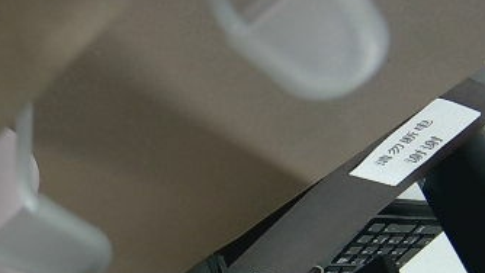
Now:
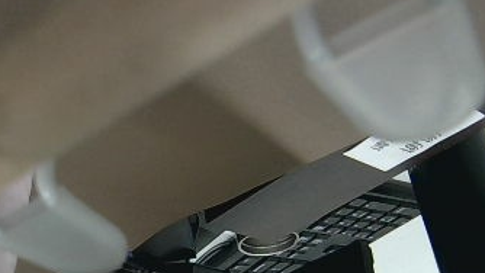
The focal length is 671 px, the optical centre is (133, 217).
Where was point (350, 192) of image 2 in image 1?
[364, 213]
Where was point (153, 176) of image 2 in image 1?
[164, 225]
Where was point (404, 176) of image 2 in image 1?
[416, 192]
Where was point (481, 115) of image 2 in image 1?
[476, 113]
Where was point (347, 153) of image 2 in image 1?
[353, 172]
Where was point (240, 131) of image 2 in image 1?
[240, 165]
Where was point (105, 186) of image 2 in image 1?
[119, 243]
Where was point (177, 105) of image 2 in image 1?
[174, 149]
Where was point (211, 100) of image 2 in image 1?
[205, 139]
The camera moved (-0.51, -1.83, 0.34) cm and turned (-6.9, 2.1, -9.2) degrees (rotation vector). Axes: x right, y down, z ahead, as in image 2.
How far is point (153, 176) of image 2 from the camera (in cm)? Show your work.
Match in image 1: (164, 225)
Lens distortion: small
With the camera's turn undone = (164, 225) rotated by (6.9, -2.1, 9.2) degrees = (144, 147)
Shift in y = 147 − 176 = -29 px
Pixels from centre = 147 − 217 = -70 px
Depth = (focal length × move down − pixels from centre × move ahead) / shift = (671 × (-1.83) − (-70) × 0.34) / (-29) = (-1227.93 − (-23.8)) / (-29) = -1204.13 / (-29) = 41.5 cm
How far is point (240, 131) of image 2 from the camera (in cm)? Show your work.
Match in image 1: (240, 165)
Lens distortion: small
With the camera's turn undone = (240, 165) rotated by (6.9, -2.1, 9.2) degrees = (230, 100)
Shift in y = 100 − 131 = -31 px
Pixels from centre = 100 − 217 = -117 px
Depth = (focal length × move down − pixels from centre × move ahead) / shift = (671 × (-1.83) − (-117) × 0.34) / (-31) = (-1227.93 − (-39.78)) / (-31) = -1188.15 / (-31) = 38.3 cm
